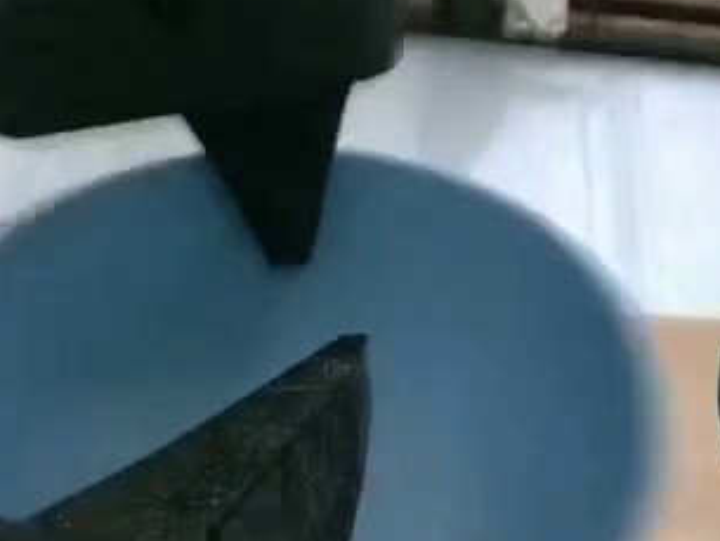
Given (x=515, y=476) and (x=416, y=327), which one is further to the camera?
(x=416, y=327)

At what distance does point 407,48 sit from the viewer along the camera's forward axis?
692mm

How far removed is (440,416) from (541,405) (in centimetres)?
2.5

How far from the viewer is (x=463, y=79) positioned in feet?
2.200

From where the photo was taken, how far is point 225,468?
0.232 ft

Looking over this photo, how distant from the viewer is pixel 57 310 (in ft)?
0.612

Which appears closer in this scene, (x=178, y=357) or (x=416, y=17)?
(x=178, y=357)

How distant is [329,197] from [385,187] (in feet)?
0.050

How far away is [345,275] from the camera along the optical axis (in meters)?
0.200

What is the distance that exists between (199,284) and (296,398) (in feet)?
0.396

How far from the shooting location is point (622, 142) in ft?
2.051

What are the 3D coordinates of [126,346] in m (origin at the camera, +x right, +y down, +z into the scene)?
(-0.055, 0.018, 0.196)

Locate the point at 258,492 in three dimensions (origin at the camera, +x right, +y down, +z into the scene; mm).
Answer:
(-9, 19, 69)

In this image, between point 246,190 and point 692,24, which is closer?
point 246,190

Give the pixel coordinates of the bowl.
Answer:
(258, 379)

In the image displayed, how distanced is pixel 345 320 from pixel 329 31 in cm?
10.6

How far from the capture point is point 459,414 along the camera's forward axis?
6.94 inches

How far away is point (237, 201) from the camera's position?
19.0cm
